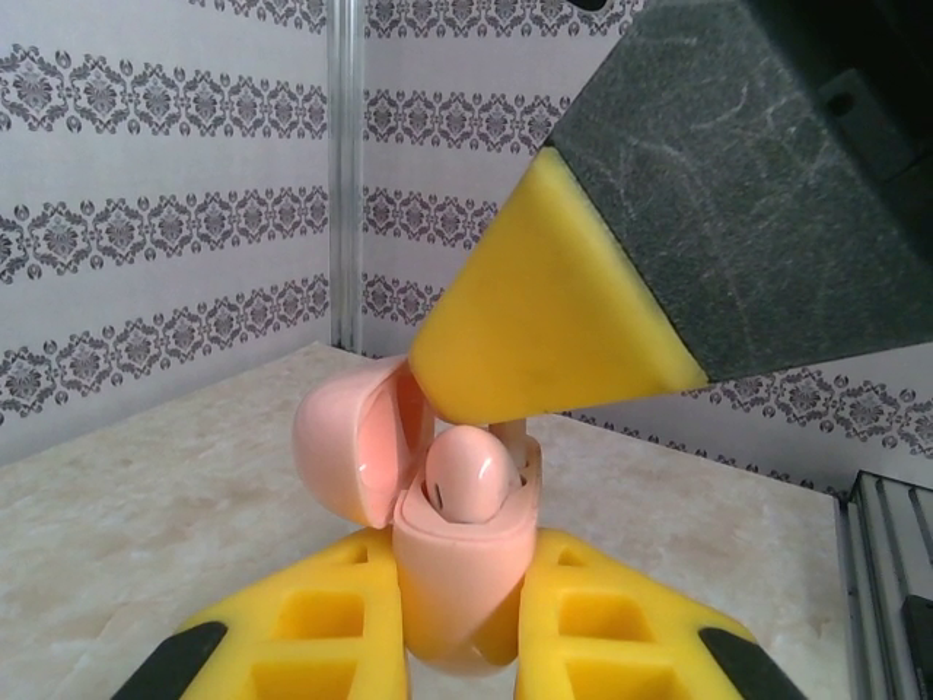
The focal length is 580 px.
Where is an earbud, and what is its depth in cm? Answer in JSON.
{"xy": [471, 474], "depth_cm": 7.7}
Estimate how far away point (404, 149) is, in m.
0.813
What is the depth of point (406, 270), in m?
0.873
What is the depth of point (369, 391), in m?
0.082
